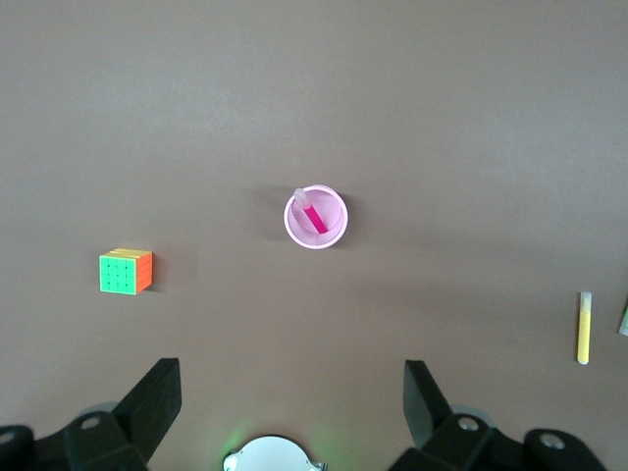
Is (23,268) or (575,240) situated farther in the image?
(23,268)

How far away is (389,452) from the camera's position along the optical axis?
0.718 meters

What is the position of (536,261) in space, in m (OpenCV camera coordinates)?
(0.372, 0.037, 0.640)

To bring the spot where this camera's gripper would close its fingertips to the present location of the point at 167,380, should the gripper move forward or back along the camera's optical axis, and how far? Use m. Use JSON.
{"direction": "back", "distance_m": 0.027}

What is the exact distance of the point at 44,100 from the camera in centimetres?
61.8

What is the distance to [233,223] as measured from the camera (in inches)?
25.42

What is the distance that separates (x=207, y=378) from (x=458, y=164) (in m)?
0.582

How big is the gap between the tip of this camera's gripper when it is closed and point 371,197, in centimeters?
49.4

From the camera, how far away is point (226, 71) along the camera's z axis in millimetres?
600

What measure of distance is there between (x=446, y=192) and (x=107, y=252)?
0.590 meters

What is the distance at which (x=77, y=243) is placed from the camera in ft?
2.170

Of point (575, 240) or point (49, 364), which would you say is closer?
point (575, 240)

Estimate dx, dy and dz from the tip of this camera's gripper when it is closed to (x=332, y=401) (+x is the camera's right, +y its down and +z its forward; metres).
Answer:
(0.039, 0.238, 0.537)

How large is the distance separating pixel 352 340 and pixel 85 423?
1.972 feet

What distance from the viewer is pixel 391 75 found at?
0.593 m

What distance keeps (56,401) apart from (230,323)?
1.257ft

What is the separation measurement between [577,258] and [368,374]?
41.0 centimetres

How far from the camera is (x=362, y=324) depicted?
26.43 inches

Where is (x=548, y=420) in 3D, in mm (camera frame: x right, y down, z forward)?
(425, 333, 693)

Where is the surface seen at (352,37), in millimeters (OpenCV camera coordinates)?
(56, -312, 584)

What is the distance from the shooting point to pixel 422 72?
1.937 feet

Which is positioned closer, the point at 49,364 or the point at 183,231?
the point at 183,231

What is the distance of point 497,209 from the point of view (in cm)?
62.6

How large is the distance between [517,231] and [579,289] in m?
0.154

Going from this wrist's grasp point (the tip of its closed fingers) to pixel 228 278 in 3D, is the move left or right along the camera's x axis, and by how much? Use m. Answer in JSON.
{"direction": "left", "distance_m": 0.144}
